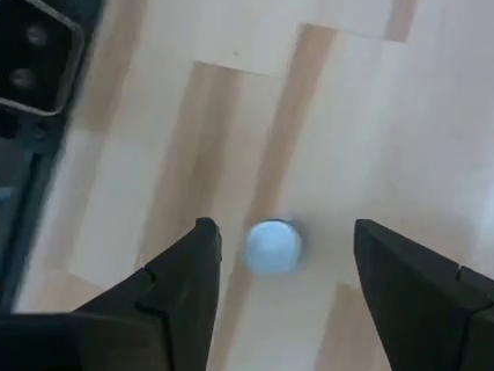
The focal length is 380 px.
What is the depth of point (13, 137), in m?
0.181
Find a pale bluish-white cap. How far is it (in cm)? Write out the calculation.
Position in the image: (272, 240)
Edge pixels: (245, 246), (301, 246)
Size in pixels = 301 − 245 = 56 px
Real size ≈ 1.8 cm
Distance = focal length × real size ÷ size in pixels = 380 × 1.8 ÷ 56 = 12.2 cm
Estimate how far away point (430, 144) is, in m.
0.147
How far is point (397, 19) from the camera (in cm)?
15.4
